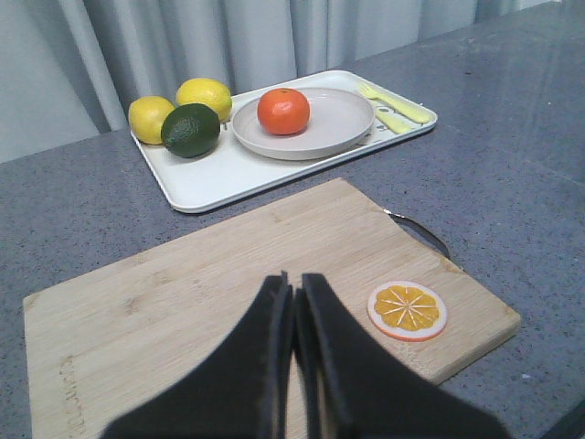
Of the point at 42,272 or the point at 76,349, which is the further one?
the point at 42,272

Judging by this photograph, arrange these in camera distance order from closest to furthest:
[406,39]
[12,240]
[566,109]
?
[12,240], [566,109], [406,39]

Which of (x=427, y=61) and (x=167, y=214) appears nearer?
(x=167, y=214)

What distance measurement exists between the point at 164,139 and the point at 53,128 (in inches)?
7.84

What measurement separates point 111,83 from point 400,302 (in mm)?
543

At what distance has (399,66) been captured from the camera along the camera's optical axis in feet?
2.716

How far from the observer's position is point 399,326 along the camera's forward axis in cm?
33.0

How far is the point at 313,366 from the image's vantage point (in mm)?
92

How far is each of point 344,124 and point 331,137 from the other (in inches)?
1.63

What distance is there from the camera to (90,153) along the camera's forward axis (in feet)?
2.086

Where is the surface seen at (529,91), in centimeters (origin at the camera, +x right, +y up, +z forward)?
(36.0, 16.3, 68.7)

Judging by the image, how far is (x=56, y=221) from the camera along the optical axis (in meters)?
0.506

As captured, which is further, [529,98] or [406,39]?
[406,39]

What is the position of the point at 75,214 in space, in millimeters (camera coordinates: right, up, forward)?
(-248, -17, 514)

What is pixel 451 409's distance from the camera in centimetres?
6.3

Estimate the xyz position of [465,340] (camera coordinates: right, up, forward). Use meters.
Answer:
(0.123, -0.100, 0.321)

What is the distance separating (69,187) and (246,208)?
0.778ft

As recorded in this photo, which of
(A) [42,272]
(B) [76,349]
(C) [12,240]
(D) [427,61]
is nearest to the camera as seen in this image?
(B) [76,349]

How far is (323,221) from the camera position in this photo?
0.445 m

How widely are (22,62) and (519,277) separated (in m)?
0.629

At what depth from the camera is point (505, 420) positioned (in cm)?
28.7

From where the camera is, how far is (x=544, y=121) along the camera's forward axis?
0.607 m

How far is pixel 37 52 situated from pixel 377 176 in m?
0.466
